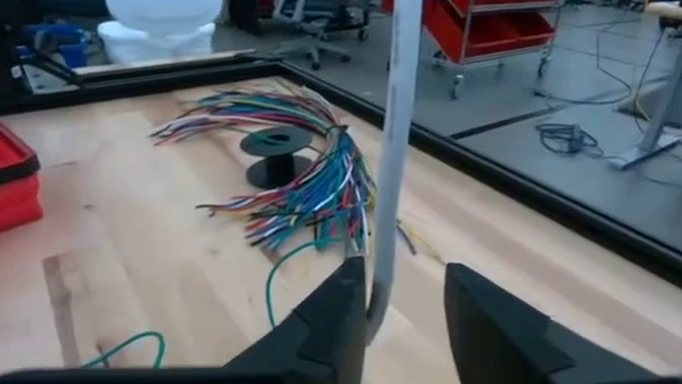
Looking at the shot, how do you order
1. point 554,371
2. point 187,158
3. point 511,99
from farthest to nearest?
point 511,99
point 187,158
point 554,371

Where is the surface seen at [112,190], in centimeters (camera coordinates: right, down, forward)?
(-20.2, -0.1, 39.5)

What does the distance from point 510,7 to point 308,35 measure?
5.817 feet

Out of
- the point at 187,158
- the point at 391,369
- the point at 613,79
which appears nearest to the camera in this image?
the point at 391,369

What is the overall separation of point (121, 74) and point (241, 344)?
20.88 inches

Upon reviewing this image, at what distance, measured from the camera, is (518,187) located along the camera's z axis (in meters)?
0.39

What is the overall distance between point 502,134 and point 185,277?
244.4 centimetres

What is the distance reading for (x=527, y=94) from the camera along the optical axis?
312.2 cm

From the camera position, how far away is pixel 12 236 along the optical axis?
0.34 meters

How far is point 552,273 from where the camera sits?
0.30 meters

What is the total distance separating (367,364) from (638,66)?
4.43 meters

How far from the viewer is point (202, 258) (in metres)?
0.32

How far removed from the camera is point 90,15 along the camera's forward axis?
2.72m

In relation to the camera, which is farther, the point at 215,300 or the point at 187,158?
the point at 187,158

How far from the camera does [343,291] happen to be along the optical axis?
8.4 cm

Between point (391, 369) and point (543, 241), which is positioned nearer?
point (391, 369)

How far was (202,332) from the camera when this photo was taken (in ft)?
0.85

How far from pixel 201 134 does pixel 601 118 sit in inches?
115.81

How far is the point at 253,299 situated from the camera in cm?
28.2

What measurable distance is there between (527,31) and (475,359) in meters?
3.75

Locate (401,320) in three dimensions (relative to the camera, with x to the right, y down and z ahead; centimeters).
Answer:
(3.8, 8.1, 26.7)

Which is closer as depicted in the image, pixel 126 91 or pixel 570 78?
pixel 126 91

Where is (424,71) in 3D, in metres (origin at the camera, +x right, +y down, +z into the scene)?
(0.689, -0.985, 3.529)
